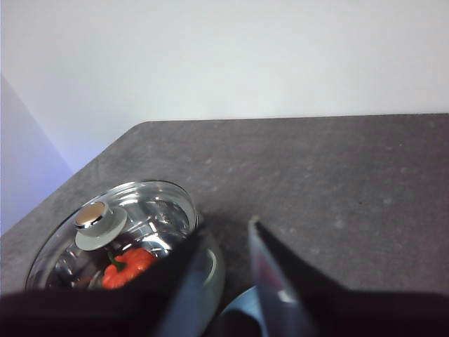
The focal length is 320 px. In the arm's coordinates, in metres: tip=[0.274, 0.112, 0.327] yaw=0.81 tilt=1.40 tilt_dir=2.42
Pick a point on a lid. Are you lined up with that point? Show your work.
Lid: pixel (161, 211)
Where the gripper would land, going straight down: below the picture
Offset right in the picture ≈ -0.161 m
Offset up in the picture ≈ 0.298 m
Picture right, in the arm's axes = (cos(yaw), sin(yaw)) = (cos(0.81), sin(0.81)) = (0.689, 0.724)
Picture up, in the arm's axes = (-sin(yaw), cos(yaw)) = (-0.724, 0.689)
Move = offset right × picture right + offset up × picture up = -0.161 × (0.689, 0.724) + 0.298 × (-0.724, 0.689) = (-0.327, 0.089) m
Target = tip + move = (0.274, 0.112) + (-0.327, 0.089) = (-0.053, 0.201) m
Length of the move = √((-0.327)² + 0.089²) = 0.339 m
Lined up (within 0.02 m)? 0.339 ≥ 0.02, so no
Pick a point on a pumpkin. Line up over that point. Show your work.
Pumpkin: pixel (126, 265)
Where the gripper would land, going straight down: below the picture
Offset right in the picture ≈ -0.193 m
Offset up in the picture ≈ 0.199 m
Picture right, in the arm's axes = (cos(yaw), sin(yaw)) = (cos(0.81), sin(0.81)) = (0.689, 0.724)
Picture up, in the arm's axes = (-sin(yaw), cos(yaw)) = (-0.724, 0.689)
Move = offset right × picture right + offset up × picture up = -0.193 × (0.689, 0.724) + 0.199 × (-0.724, 0.689) = (-0.277, -0.003) m
Target = tip + move = (0.274, 0.112) + (-0.277, -0.003) = (-0.003, 0.109) m
Length of the move = √((-0.277)² + (-0.003)²) = 0.277 m
Lined up before the move (within 0.02 m)? 0.277 ≥ 0.02, so no
